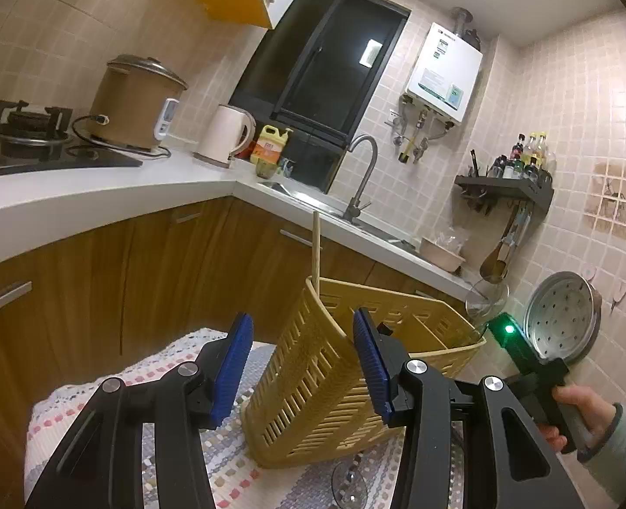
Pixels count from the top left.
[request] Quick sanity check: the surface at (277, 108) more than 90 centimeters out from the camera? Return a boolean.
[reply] true
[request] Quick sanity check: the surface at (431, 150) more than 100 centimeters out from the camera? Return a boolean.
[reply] true
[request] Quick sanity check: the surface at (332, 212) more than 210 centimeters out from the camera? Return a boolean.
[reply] false
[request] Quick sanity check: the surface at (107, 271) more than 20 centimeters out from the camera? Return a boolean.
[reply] true
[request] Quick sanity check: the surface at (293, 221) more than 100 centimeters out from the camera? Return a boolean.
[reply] false
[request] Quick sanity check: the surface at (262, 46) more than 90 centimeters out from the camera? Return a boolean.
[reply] true
